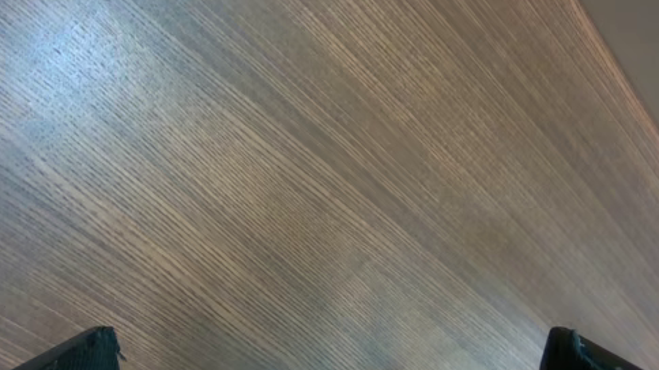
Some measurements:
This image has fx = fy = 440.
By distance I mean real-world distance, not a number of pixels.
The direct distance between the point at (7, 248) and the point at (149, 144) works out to ninety-four millimetres.
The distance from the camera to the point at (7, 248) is two hundred forty-three millimetres.
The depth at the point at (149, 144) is two hundred sixty-five millimetres.
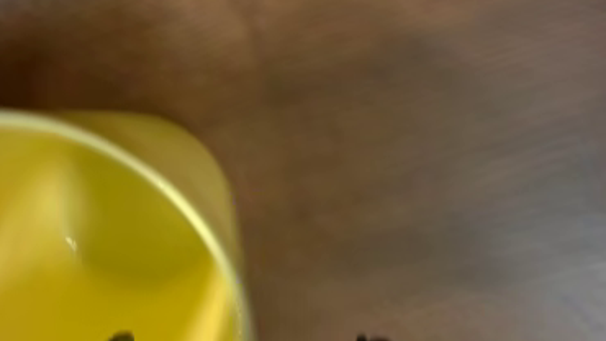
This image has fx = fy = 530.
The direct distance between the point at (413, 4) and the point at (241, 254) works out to ninety-one millimetres.
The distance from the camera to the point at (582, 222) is one hundred seventy-three millimetres.
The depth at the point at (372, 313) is one hundred seventy-seven millimetres.
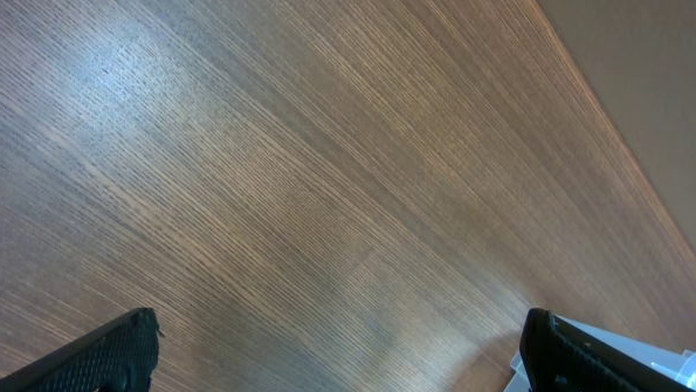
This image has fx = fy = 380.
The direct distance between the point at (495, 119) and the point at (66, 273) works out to three hundred sixty-three millimetres.
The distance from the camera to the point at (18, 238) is two hundred thirty-two millimetres.
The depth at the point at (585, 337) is seventy-seven millimetres.
